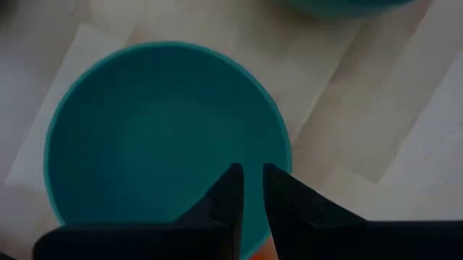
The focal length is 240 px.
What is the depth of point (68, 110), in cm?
14.5
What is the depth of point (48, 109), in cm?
21.0
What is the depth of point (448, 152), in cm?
21.0
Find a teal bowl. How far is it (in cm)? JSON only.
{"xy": [166, 115], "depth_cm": 18.6}
